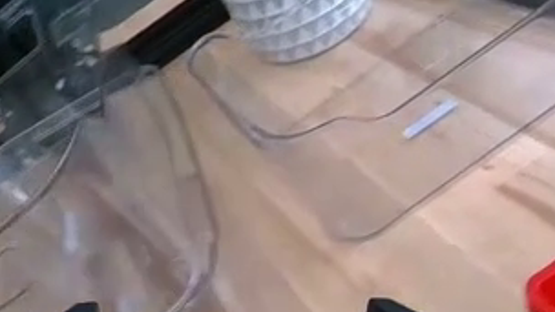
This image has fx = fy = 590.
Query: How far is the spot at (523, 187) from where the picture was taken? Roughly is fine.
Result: 15 in
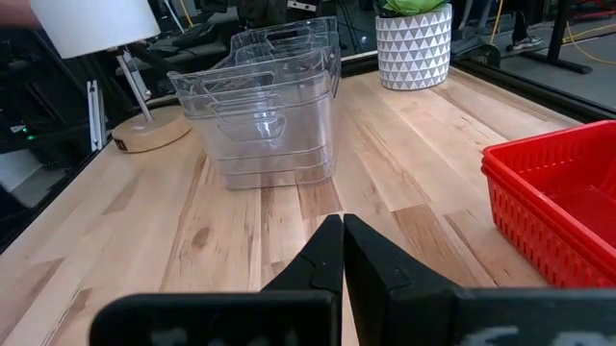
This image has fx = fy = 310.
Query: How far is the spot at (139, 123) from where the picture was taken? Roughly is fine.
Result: 24 in
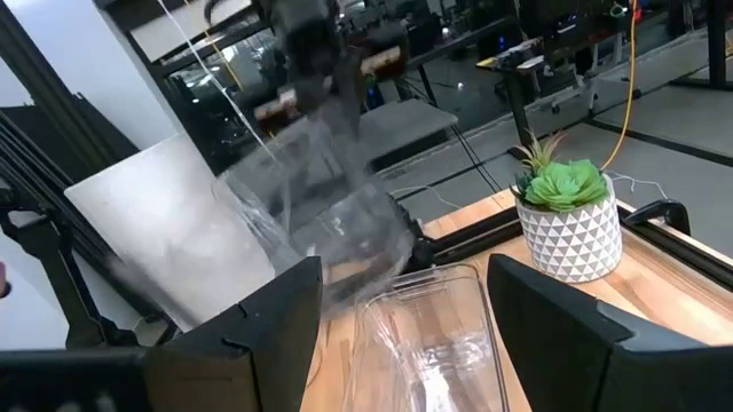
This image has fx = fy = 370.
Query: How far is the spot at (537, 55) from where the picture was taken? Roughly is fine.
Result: 92 in
